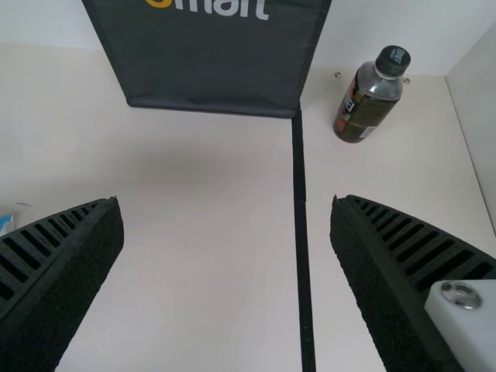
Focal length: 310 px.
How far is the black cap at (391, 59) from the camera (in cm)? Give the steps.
Actual size ≈ 3.9 cm
Edge pixels: (380, 53), (405, 68)
Size in pixels = √((405 - 380)² + (68 - 53)²) = 29 px
Depth = focal length × actual size / size in pixels = 310 × 3.9 / 29 = 41.7 cm
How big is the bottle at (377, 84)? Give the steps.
Actual size ≈ 16.4 cm
Edge pixels: (349, 142), (397, 46)
Size in pixels = √((397 - 349)² + (142 - 46)²) = 107 px
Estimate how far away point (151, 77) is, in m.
0.48
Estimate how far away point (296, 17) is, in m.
0.38
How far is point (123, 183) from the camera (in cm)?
46.7
